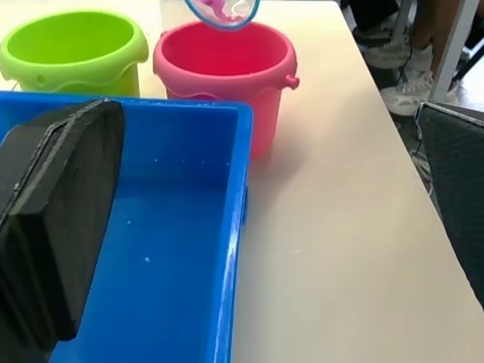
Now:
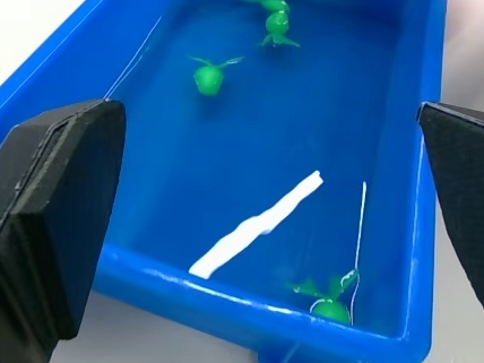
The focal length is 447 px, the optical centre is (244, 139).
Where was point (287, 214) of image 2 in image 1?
out of view
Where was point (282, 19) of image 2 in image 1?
hidden
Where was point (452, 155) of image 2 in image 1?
on the gripper
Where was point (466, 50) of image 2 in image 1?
[303, 190]
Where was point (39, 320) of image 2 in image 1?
on the gripper
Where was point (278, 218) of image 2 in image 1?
out of view
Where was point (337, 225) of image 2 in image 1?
out of view
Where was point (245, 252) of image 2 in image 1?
out of view
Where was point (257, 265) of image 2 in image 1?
out of view
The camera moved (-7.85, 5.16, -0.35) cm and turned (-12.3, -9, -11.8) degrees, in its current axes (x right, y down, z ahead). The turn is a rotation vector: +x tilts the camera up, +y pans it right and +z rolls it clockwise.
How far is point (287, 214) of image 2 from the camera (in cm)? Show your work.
Match in image 1: out of view, so can't triangulate
Estimated depth ≈ 23.0 cm
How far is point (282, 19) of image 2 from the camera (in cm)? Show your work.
Match in image 1: hidden, so can't triangulate
Estimated depth ≈ 31.5 cm
